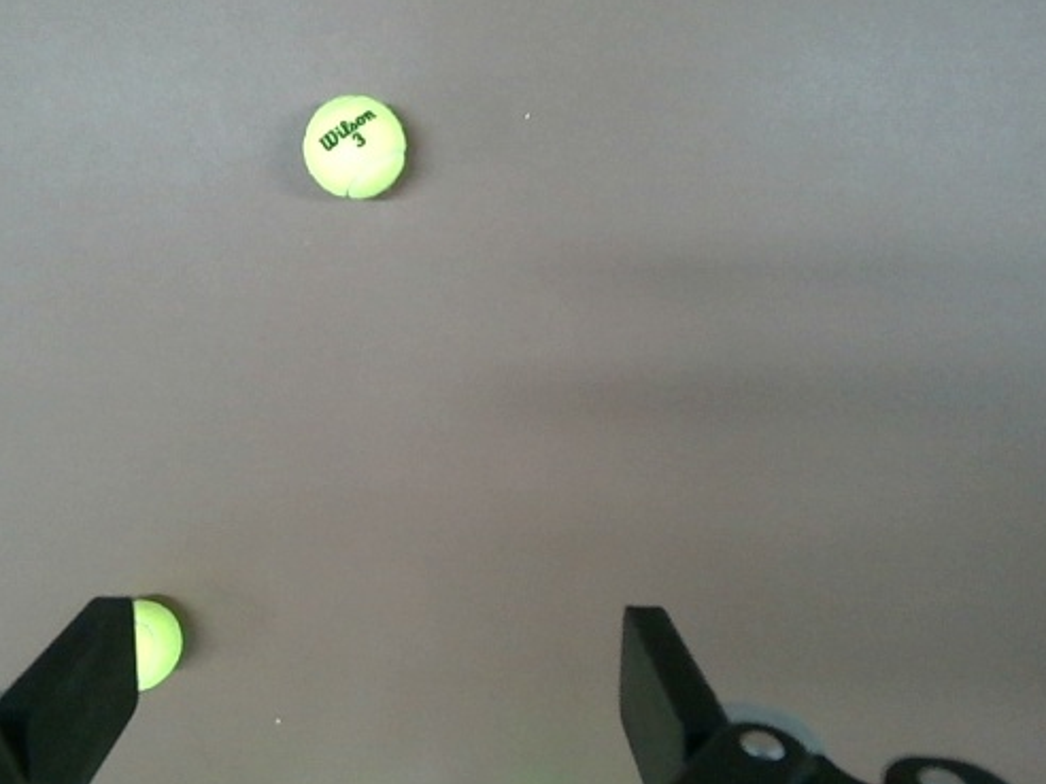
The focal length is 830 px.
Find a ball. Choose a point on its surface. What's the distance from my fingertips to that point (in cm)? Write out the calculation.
Where the fingertips would meet: at (380, 652), depth ≈ 16.4 cm
Ball: at (356, 139), depth ≈ 53.3 cm
Ahead = object depth − fingertip depth = 53.3 − 16.4 = 36.9 cm
Right of the fingertips ≈ -3.9 cm
Down from the fingertips ≈ -19.3 cm
Distance = √(ahead² + right² + down²) = √(36.9² + (-3.9)² + (-19.3)²) = 41.8 cm
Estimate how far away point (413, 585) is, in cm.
66.0
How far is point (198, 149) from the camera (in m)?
0.593
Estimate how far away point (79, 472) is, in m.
0.644
